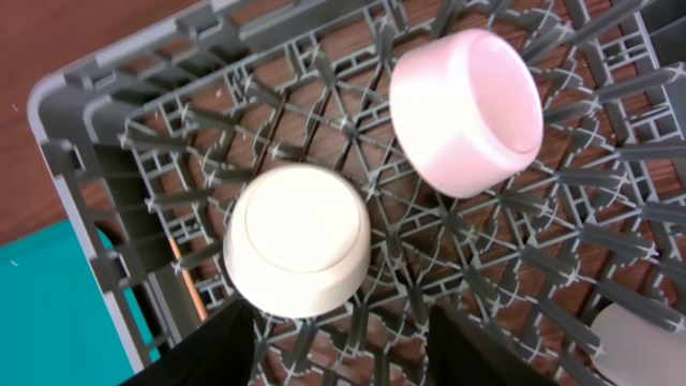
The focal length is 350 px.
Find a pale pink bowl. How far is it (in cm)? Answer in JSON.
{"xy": [465, 100], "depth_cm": 20.0}
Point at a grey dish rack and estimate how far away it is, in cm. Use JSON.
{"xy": [247, 117], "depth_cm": 33.8}
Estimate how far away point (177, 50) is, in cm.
27.7
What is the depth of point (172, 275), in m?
0.33
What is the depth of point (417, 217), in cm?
31.4
